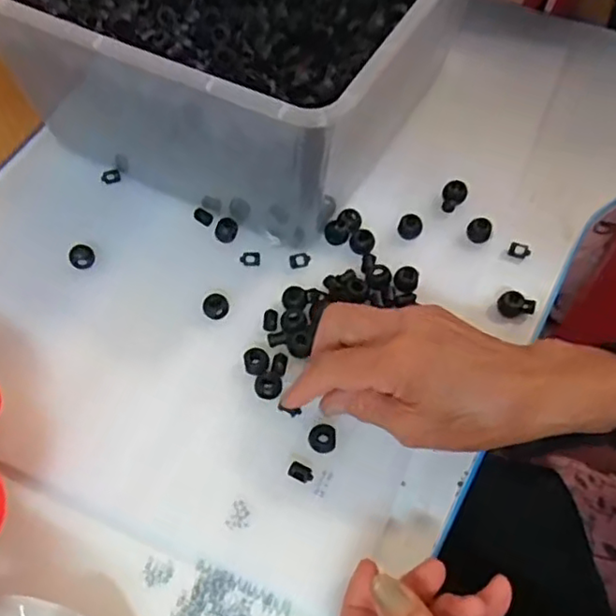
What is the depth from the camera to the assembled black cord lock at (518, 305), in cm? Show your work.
Edges: (496, 304), (536, 304)
True size across the view ≈ 2.8 cm
Size in the image = 536 - 496 = 40 px
Focal length ≈ 610 px
Depth = focal length · true size / size in the image = 610 · 2.8 / 40 = 42.7 cm
